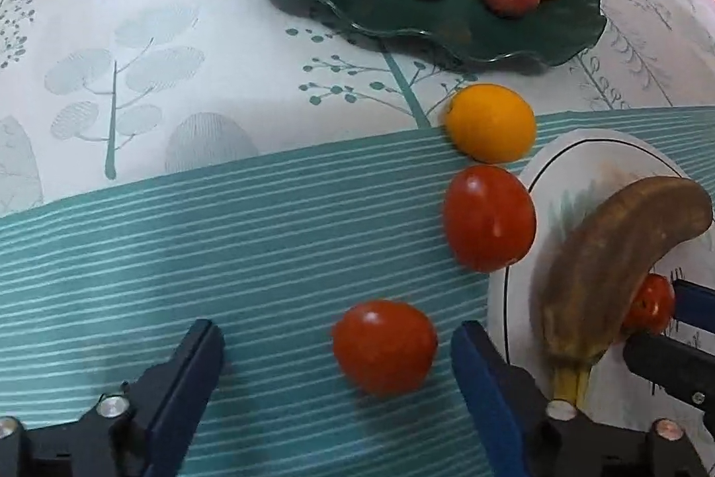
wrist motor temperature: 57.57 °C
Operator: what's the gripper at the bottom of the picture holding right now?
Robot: nothing, its jaws are open
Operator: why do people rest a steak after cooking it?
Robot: resting lets the juices settle so less runs out when you cut it.
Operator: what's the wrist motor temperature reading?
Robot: the wrist motor is reading 57.57 °c.
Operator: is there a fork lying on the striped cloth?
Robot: no, there isn't
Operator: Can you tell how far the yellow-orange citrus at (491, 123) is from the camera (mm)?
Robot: About 138 mm
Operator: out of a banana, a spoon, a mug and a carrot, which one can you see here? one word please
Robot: banana
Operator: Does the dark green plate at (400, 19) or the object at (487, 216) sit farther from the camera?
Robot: The dark green plate
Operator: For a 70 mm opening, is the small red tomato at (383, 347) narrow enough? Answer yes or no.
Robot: Yes
